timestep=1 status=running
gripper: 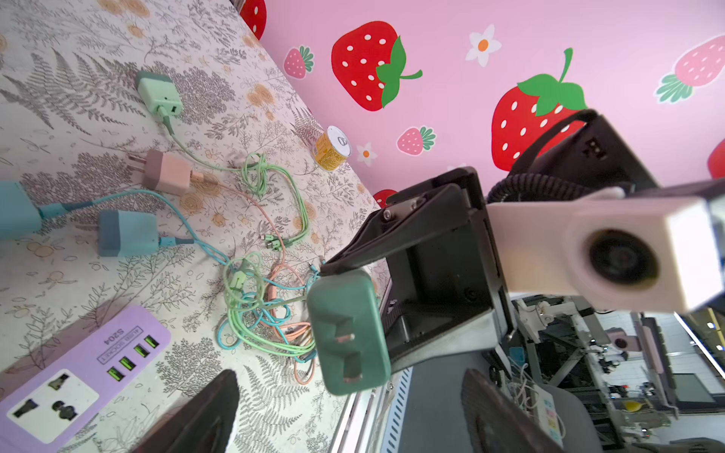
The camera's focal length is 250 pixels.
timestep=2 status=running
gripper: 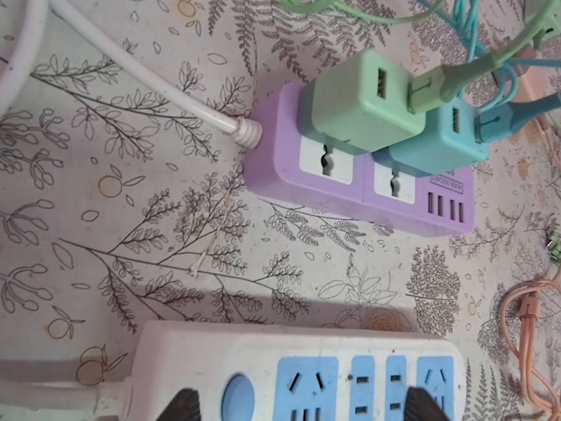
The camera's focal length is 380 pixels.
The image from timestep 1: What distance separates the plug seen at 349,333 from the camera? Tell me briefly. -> The camera is 0.097 m from the plug seen at 349,333.
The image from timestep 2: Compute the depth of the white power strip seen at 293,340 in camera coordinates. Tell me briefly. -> About 0.171 m from the camera.
